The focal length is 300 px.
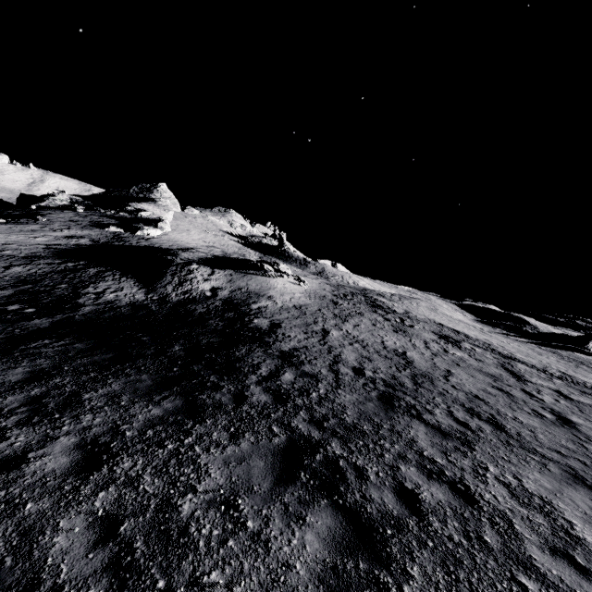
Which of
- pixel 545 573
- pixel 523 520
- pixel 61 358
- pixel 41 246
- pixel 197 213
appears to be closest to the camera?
pixel 545 573

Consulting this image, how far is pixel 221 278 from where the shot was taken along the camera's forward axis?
81.4ft

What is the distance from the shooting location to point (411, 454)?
586 cm

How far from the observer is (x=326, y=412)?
23.7ft

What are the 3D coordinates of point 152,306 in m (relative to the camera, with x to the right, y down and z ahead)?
(-8.31, 0.61, 17.09)

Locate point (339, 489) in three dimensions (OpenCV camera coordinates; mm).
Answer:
(682, 3007, 4594)

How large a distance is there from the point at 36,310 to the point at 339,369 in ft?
45.5

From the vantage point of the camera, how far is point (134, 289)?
19.3 m

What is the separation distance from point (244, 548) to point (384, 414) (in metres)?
5.00

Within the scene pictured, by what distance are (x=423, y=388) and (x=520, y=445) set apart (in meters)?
3.25

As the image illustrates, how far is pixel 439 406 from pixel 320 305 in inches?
595

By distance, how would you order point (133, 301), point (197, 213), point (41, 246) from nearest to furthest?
1. point (133, 301)
2. point (41, 246)
3. point (197, 213)

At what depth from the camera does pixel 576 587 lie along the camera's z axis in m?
3.53

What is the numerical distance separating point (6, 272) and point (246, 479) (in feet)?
73.1

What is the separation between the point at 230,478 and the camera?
4.50 m

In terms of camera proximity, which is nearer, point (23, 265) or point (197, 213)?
point (23, 265)

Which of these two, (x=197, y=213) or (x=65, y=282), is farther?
(x=197, y=213)

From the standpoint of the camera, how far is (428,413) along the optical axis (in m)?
8.13

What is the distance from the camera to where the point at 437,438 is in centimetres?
670

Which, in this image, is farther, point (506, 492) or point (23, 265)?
point (23, 265)

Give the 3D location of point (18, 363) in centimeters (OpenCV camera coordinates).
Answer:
(-738, 179, 788)

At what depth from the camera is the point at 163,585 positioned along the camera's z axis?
9.45 feet

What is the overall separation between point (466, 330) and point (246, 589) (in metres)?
30.2
